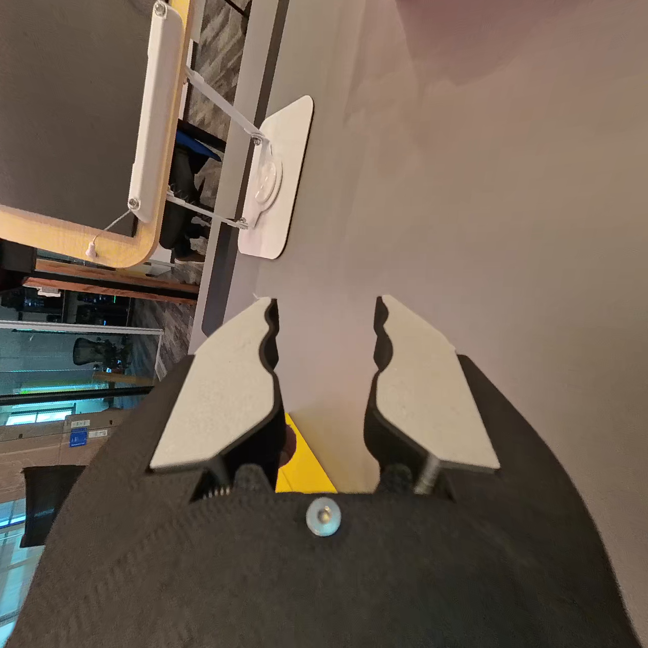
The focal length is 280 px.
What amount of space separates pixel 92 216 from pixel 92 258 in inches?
1.92

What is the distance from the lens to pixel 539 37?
0.181 metres

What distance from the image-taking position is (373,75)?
294mm

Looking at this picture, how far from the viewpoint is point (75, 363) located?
15.682 feet

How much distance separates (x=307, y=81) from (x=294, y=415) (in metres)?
0.456

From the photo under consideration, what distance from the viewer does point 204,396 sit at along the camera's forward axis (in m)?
0.077

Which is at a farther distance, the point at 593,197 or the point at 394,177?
the point at 394,177

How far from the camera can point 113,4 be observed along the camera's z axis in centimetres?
29.5

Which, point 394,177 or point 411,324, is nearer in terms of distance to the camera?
point 411,324

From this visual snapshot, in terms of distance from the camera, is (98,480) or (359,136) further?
(359,136)

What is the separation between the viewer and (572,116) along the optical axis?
16.6 centimetres

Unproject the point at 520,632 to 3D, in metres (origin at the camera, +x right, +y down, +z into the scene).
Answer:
(0.026, 0.041, 0.038)

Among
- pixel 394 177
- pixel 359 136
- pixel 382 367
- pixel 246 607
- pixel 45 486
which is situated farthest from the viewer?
pixel 45 486

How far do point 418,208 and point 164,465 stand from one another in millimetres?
252

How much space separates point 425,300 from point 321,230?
172 mm

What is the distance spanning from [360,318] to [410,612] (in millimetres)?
250

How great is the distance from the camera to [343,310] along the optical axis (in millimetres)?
303

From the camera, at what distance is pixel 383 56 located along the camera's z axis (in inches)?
11.24

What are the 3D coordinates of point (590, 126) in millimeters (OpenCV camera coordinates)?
(155, -115, 160)

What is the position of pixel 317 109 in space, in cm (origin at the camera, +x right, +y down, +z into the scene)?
(-0.8, -28.4, 36.8)

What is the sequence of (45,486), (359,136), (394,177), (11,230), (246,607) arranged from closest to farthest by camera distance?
1. (246,607)
2. (394,177)
3. (359,136)
4. (11,230)
5. (45,486)

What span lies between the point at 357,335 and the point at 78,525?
247mm

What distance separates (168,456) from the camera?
0.207 feet
